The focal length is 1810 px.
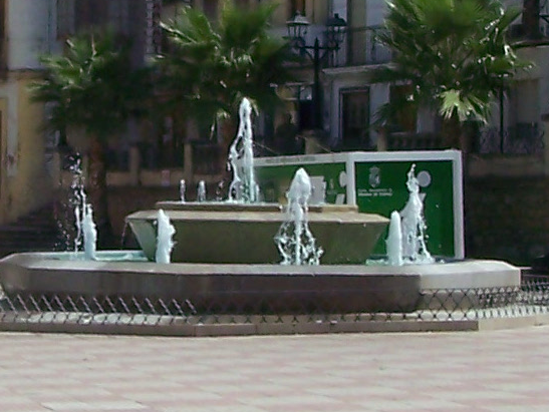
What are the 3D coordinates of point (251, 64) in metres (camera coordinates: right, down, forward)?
(-0.52, -3.18, 40.74)

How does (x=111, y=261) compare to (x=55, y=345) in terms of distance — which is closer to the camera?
(x=55, y=345)

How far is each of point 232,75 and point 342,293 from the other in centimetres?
1989

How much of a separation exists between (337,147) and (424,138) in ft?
18.4

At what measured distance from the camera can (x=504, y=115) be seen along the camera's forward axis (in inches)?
1598

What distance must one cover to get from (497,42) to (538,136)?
316cm

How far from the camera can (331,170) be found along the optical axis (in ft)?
97.2

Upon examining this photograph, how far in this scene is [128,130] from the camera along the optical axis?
50508mm

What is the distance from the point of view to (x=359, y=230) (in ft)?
77.0

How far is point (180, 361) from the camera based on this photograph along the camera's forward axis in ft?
58.2

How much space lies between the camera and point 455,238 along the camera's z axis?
2892cm

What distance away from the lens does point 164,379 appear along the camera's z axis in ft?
52.3

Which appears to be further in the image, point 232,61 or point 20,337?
point 232,61

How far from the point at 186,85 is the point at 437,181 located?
1356 cm

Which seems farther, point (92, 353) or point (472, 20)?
point (472, 20)

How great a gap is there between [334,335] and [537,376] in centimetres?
492

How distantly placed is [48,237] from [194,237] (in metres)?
25.7

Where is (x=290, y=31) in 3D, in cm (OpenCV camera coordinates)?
(40, -430, 4473)

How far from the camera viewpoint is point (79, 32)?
49891 millimetres

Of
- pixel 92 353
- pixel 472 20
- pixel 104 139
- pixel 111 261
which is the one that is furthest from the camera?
pixel 104 139

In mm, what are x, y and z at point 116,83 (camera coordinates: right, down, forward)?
(-3943, -3064, 45361)

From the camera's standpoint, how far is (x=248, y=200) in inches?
1236

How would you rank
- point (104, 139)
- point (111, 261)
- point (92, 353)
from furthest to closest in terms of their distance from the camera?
1. point (104, 139)
2. point (111, 261)
3. point (92, 353)
